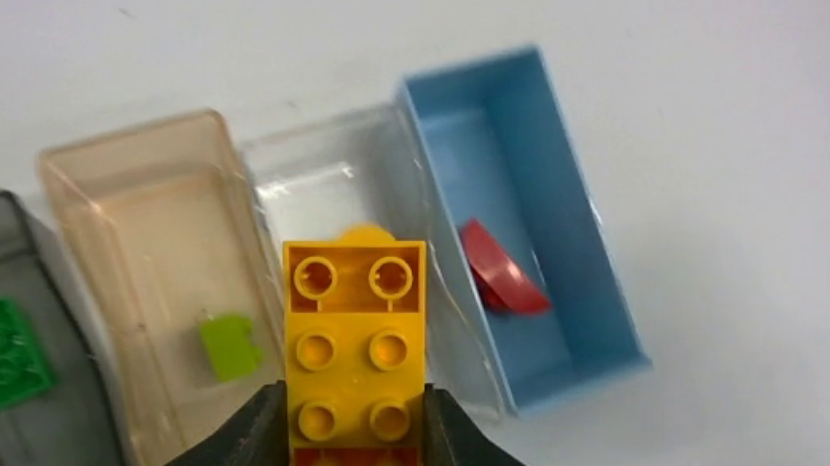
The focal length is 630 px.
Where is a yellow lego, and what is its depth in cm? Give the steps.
Location: (353, 288)
Edge pixels: (286, 367), (423, 367)
Apparent span = 423 - 286 = 137 px
Real span: about 3.1 cm
Distance = focal length * real span / apparent span = 630 * 3.1 / 137 = 14.3 cm
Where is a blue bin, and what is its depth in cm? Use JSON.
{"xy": [487, 122], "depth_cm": 36.4}
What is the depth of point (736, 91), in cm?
40.9
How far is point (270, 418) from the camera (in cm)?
12.3
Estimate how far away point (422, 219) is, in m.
0.31
